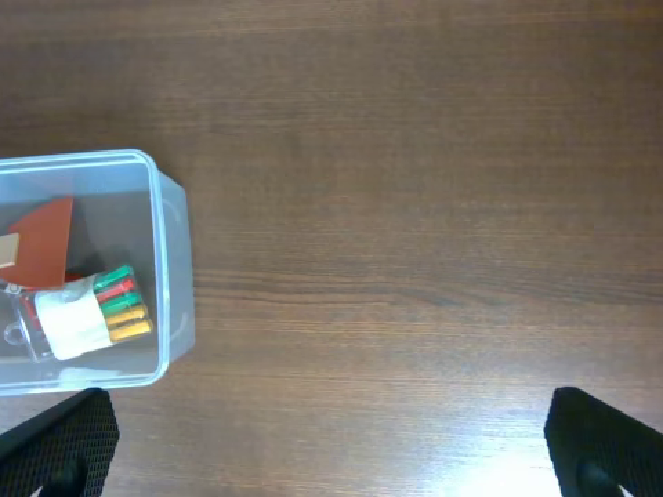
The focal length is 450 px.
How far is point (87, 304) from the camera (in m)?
0.40
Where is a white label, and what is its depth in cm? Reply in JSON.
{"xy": [69, 311], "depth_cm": 40.0}
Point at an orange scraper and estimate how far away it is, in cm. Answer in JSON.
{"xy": [22, 256], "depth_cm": 42.6}
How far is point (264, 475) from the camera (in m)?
0.43
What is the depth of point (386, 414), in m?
0.43
